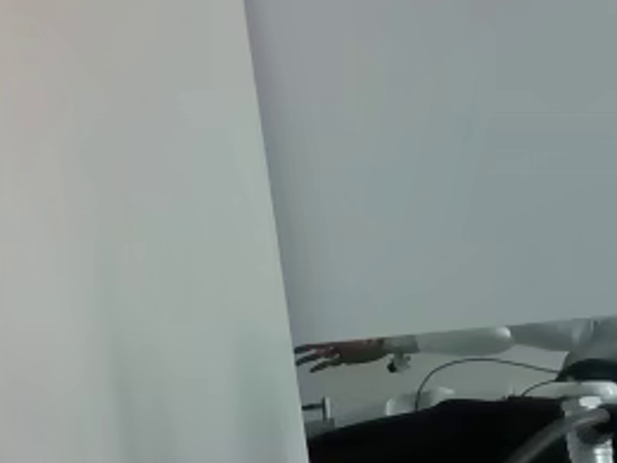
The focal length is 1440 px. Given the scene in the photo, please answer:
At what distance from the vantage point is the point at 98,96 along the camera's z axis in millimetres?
567

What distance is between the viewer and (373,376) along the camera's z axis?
7.583 feet

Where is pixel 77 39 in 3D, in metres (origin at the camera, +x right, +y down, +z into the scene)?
(-0.087, -0.072, 0.557)

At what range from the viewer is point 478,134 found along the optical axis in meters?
0.76

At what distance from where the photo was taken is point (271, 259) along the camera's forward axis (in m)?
0.76

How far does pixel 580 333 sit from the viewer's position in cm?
221.2

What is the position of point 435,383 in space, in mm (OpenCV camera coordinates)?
(186, 223, 2106)

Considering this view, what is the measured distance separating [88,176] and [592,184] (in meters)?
0.30

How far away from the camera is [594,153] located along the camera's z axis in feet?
2.45

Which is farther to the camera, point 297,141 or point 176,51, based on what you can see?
point 297,141

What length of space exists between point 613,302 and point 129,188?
0.29 m

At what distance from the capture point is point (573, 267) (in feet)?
2.48

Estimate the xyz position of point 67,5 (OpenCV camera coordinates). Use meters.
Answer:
(-0.090, -0.083, 0.551)

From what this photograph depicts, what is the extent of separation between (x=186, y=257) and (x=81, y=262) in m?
0.11

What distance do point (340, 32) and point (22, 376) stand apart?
349 mm

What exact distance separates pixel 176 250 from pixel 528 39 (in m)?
0.23

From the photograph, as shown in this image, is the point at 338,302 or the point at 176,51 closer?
the point at 176,51

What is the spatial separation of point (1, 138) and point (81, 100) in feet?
0.23

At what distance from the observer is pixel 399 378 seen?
86.92 inches

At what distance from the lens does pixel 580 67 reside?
744 millimetres
